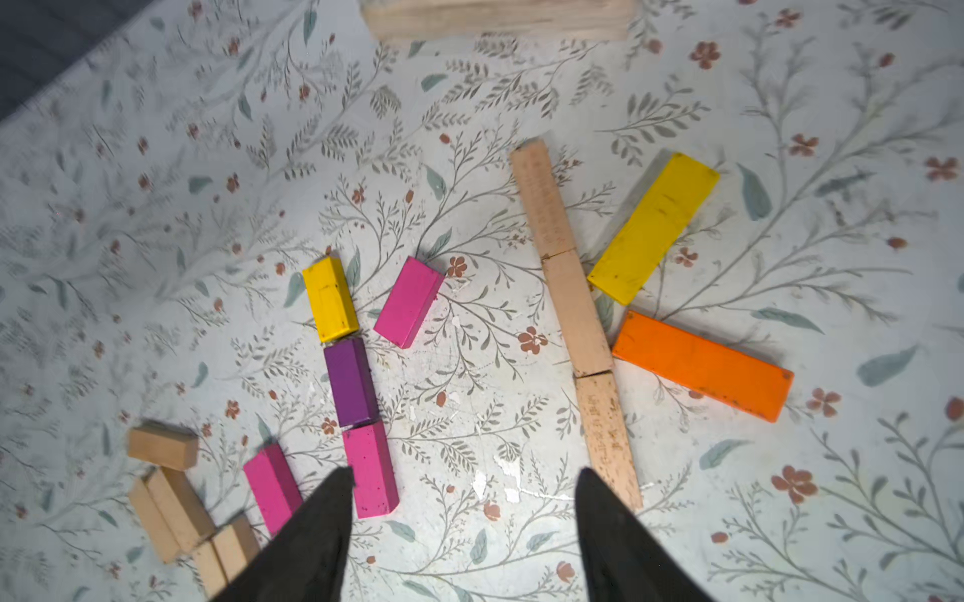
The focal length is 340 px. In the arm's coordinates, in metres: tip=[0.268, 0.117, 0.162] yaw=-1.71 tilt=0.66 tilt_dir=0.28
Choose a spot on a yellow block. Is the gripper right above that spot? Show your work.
Yellow block: pixel (681, 189)
Going straight down, the gripper lands at: (533, 402)
Error right in the picture: about 0.095 m
Error up in the picture: about 0.125 m
Picture right, in the arm's axes = (cos(yaw), sin(yaw)) = (cos(-1.71), sin(-1.71)) = (-0.139, -0.990)
Picture up, in the arm's axes = (-sin(yaw), cos(yaw)) = (0.990, -0.139)
Move = error right * picture right + error up * picture up = 0.095 * (-0.139, -0.990) + 0.125 * (0.990, -0.139) = (0.111, -0.111) m
Goal = tip + move = (0.268, 0.117) + (0.111, -0.111) = (0.379, 0.006) m
Length of the move = sqrt(0.111^2 + (-0.111)^2) = 0.157 m
Lined up (within 0.02 m)? 0.157 >= 0.02, so no
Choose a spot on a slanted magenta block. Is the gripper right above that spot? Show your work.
Slanted magenta block: pixel (419, 281)
Going straight down, the gripper lands at: (533, 402)
Error right in the picture: about -0.080 m
Error up in the picture: about 0.081 m
Picture right, in the arm's axes = (cos(yaw), sin(yaw)) = (cos(-1.71), sin(-1.71)) = (-0.139, -0.990)
Picture up, in the arm's axes = (-sin(yaw), cos(yaw)) = (0.990, -0.139)
Move = error right * picture right + error up * picture up = -0.080 * (-0.139, -0.990) + 0.081 * (0.990, -0.139) = (0.091, 0.068) m
Goal = tip + move = (0.268, 0.117) + (0.091, 0.068) = (0.359, 0.185) m
Length of the move = sqrt(0.091^2 + 0.068^2) = 0.114 m
Lined up (within 0.02 m)? 0.114 >= 0.02, so no
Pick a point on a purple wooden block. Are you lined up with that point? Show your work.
Purple wooden block: pixel (349, 374)
Going straight down, the gripper lands at: (533, 402)
Error right in the picture: about -0.140 m
Error up in the picture: about 0.015 m
Picture right, in the arm's axes = (cos(yaw), sin(yaw)) = (cos(-1.71), sin(-1.71)) = (-0.139, -0.990)
Picture up, in the arm's axes = (-sin(yaw), cos(yaw)) = (0.990, -0.139)
Move = error right * picture right + error up * picture up = -0.140 * (-0.139, -0.990) + 0.015 * (0.990, -0.139) = (0.034, 0.137) m
Goal = tip + move = (0.268, 0.117) + (0.034, 0.137) = (0.302, 0.254) m
Length of the move = sqrt(0.034^2 + 0.137^2) = 0.141 m
Lined up (within 0.02 m)? 0.141 >= 0.02, so no
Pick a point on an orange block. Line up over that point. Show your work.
Orange block: pixel (704, 366)
Going straight down, the gripper lands at: (533, 402)
Error right in the picture: about 0.101 m
Error up in the picture: about 0.025 m
Picture right, in the arm's axes = (cos(yaw), sin(yaw)) = (cos(-1.71), sin(-1.71)) = (-0.139, -0.990)
Picture up, in the arm's axes = (-sin(yaw), cos(yaw)) = (0.990, -0.139)
Move = error right * picture right + error up * picture up = 0.101 * (-0.139, -0.990) + 0.025 * (0.990, -0.139) = (0.011, -0.103) m
Goal = tip + move = (0.268, 0.117) + (0.011, -0.103) = (0.279, 0.014) m
Length of the move = sqrt(0.011^2 + (-0.103)^2) = 0.104 m
Lined up before moving (within 0.02 m)? 0.104 >= 0.02, so no
